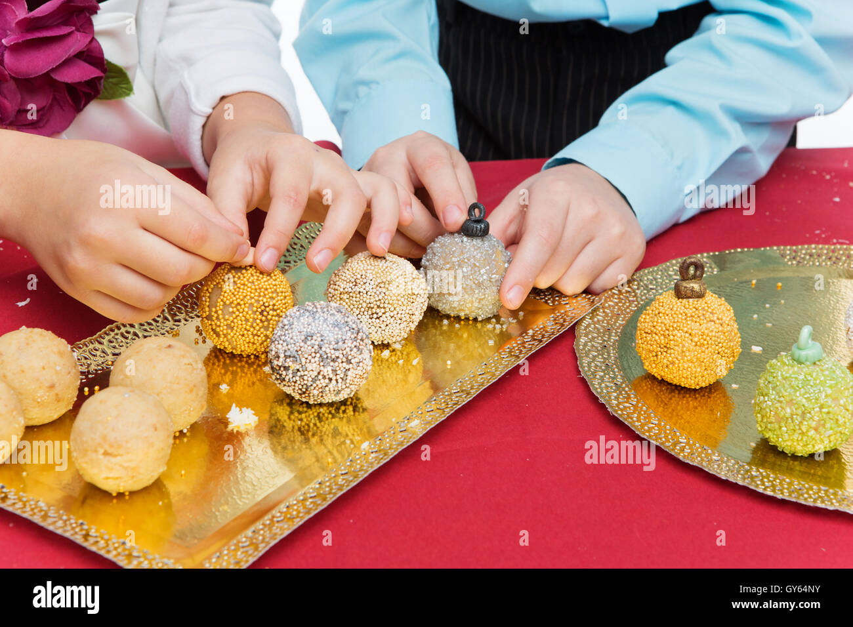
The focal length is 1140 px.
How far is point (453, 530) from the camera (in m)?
0.377
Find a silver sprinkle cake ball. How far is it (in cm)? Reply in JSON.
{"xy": [466, 269], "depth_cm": 49.1}
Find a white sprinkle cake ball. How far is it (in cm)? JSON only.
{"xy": [320, 353], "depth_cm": 42.4}
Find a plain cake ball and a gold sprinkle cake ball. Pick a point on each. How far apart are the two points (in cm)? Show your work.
Plain cake ball: pixel (121, 439), depth ≈ 38.0 cm
Gold sprinkle cake ball: pixel (687, 332), depth ≈ 43.7 cm
Gap across the image ≈ 20.4 cm
Depth gap = 43.7 - 38.0 = 5.7 cm
Straight-line distance = √(gap across the image² + depth gap²) = √(20.4² + 5.7²) = 21.2 cm
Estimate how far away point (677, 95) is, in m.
0.573
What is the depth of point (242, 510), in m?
0.383
